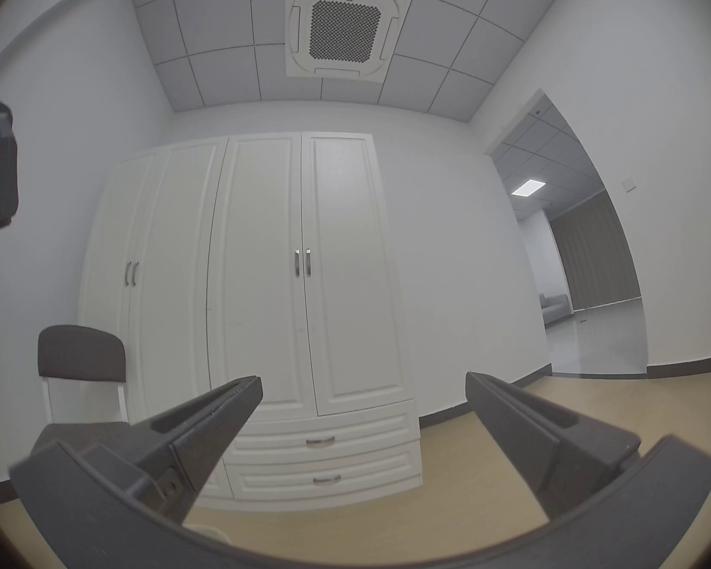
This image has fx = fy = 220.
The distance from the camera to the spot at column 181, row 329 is 0.74 metres.
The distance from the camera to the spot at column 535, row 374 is 1.61 metres.
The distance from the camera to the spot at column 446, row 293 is 1.57 metres.
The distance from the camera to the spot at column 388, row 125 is 1.86 metres.
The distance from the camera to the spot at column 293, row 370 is 0.80 metres.
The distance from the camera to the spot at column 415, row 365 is 1.43 metres.
